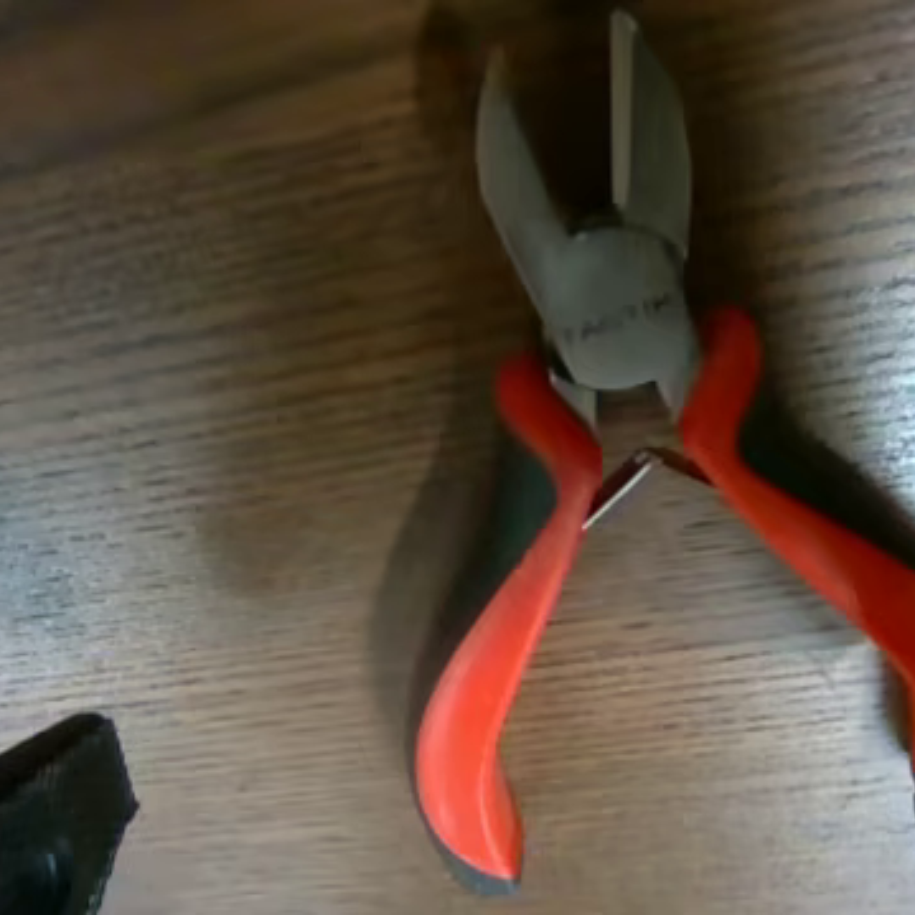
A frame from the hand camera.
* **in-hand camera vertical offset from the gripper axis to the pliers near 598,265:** 6cm up
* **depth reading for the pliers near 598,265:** 7cm
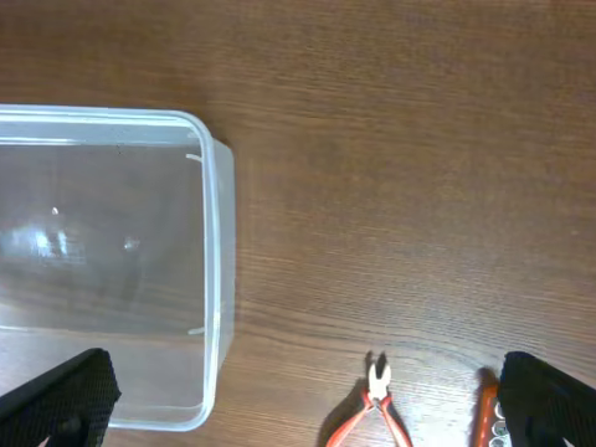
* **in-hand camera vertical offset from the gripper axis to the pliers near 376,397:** 19cm down
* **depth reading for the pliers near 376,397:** 32cm
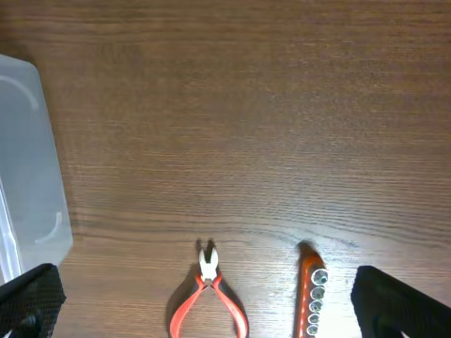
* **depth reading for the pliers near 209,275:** 27cm
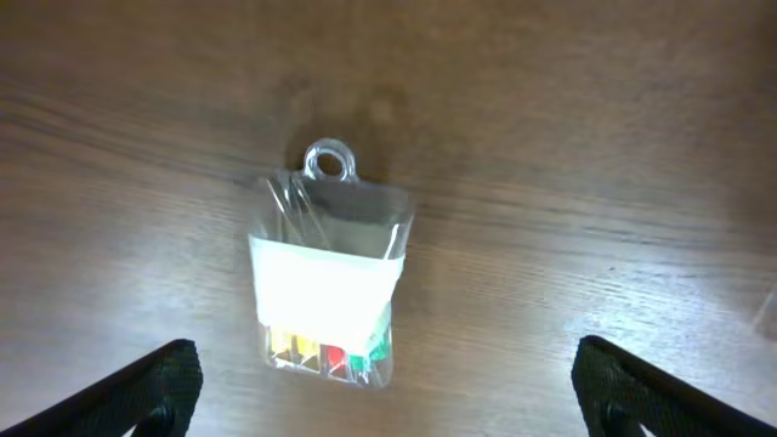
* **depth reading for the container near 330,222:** 18cm
